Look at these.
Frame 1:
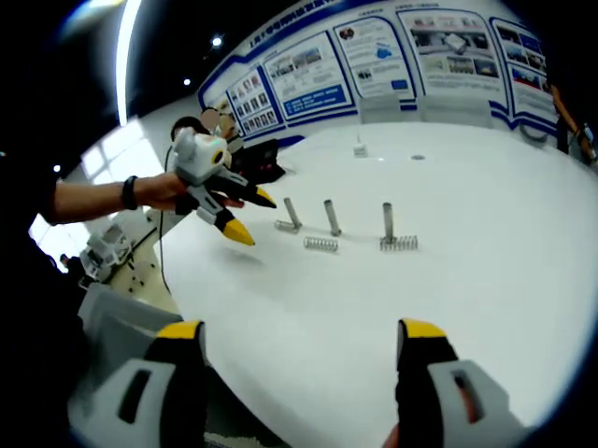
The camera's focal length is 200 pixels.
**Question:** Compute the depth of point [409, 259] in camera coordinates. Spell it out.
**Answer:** Twenty-one centimetres.

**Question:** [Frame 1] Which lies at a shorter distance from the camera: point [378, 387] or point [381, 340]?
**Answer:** Point [378, 387].

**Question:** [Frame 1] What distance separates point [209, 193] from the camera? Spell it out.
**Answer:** Twenty-nine centimetres.

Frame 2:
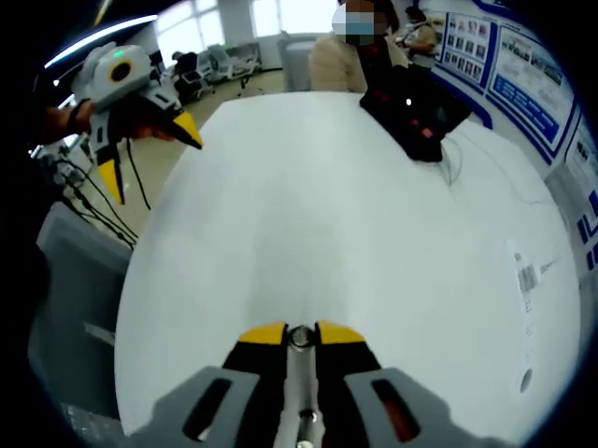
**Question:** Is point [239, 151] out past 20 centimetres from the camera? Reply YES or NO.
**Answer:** YES.

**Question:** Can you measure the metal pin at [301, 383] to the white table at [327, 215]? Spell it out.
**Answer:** Seventeen centimetres.

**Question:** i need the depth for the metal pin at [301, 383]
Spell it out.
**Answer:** Thirteen centimetres.

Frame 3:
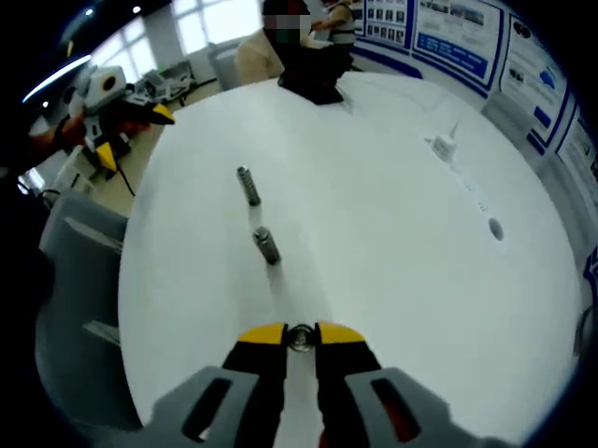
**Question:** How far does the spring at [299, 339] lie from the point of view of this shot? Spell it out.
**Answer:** Ten centimetres.

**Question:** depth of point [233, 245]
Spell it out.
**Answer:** Twenty-one centimetres.

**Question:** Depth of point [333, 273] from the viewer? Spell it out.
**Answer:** Nineteen centimetres.

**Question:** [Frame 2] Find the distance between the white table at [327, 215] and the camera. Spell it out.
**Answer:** Twenty-two centimetres.

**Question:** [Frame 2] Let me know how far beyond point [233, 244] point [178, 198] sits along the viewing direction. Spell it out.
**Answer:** Four centimetres.

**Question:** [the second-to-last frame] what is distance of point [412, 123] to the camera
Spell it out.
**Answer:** Twenty-six centimetres.

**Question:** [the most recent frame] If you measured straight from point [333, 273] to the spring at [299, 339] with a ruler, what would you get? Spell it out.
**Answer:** Ten centimetres.

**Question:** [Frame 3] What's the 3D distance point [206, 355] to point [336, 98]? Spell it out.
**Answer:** Fifty-two centimetres.

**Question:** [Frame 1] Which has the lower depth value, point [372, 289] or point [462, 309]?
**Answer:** Point [462, 309].

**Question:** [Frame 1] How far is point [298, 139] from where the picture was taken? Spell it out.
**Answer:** Two hundred seventy-six centimetres.

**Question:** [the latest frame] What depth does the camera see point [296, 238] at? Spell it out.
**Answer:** Twenty-one centimetres.

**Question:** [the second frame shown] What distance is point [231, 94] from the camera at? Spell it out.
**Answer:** Two hundred forty-seven centimetres.

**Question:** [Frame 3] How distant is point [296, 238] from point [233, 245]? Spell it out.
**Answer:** Seven centimetres.

